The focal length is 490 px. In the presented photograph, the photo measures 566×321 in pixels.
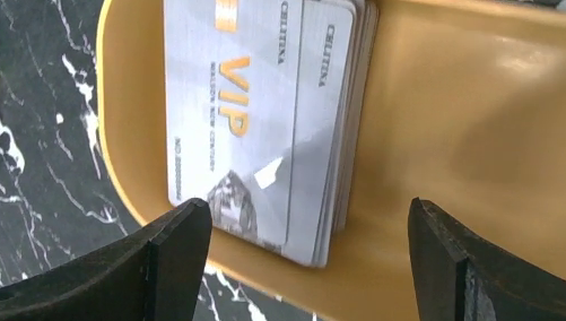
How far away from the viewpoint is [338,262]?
17.3 cm

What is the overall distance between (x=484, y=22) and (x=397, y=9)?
0.090 ft

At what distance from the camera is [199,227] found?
0.464ft

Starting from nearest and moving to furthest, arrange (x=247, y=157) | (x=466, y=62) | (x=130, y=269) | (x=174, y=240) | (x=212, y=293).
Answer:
(x=130, y=269) → (x=174, y=240) → (x=466, y=62) → (x=247, y=157) → (x=212, y=293)

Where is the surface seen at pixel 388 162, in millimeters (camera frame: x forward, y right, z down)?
(169, 37, 1)

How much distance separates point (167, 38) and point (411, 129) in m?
0.088

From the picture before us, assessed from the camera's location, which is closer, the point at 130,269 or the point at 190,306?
the point at 130,269

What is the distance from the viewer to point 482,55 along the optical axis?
14.2 centimetres

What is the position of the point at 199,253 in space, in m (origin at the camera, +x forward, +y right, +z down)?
(0.142, -0.023, 0.026)

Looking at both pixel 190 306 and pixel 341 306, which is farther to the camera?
pixel 341 306

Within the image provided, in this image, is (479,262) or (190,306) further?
(190,306)

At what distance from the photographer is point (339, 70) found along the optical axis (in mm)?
139

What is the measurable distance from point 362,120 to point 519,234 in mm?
64

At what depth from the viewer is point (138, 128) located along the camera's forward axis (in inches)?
7.49

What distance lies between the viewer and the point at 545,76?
134 mm

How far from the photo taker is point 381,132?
0.167 m

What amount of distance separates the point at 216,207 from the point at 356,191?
51mm

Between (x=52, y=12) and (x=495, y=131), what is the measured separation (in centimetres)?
21.8

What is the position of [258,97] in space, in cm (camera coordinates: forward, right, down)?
(15.7, -0.7, -2.0)

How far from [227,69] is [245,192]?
0.043 meters

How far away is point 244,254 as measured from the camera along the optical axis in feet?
0.577

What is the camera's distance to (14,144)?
0.307 m

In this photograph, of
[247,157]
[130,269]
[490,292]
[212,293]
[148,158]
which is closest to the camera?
[490,292]
